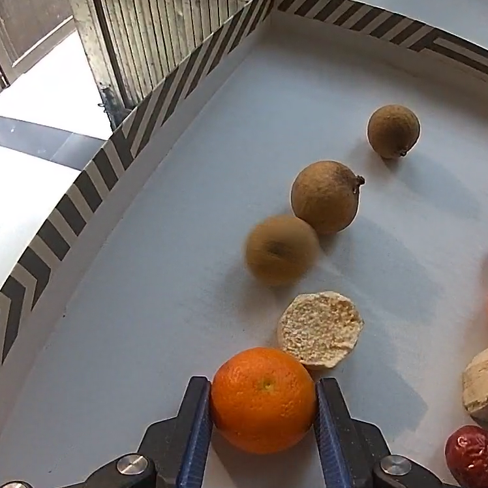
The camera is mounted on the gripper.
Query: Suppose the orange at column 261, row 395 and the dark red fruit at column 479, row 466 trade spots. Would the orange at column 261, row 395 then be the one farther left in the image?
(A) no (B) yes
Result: A
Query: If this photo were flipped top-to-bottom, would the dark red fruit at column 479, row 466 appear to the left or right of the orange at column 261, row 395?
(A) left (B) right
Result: B
